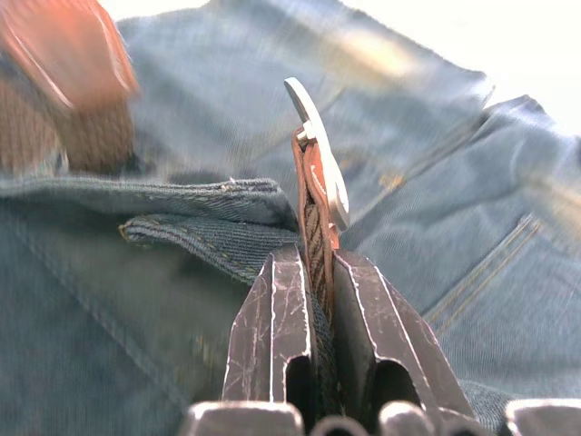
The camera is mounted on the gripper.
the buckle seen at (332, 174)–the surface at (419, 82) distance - 26 cm
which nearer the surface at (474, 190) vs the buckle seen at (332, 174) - the buckle seen at (332, 174)
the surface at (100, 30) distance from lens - 11 cm
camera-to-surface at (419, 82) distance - 31 cm
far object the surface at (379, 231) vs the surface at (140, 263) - the surface at (379, 231)
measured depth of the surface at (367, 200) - 19 cm
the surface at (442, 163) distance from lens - 23 cm
